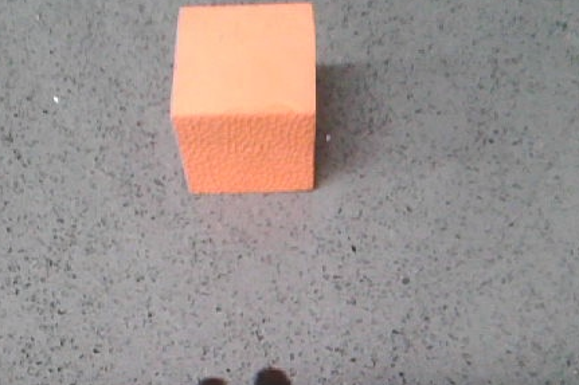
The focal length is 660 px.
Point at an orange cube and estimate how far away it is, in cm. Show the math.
Pixel: (245, 58)
Edge pixels: (243, 6), (243, 191)
Span in pixels = 191 - 6 = 185 px
True span ≈ 8.3 cm
Distance from the camera = focal length · true span / span in pixels = 660 · 8.3 / 185 = 29.6 cm
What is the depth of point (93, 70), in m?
0.364
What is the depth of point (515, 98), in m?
0.333
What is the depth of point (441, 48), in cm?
35.2
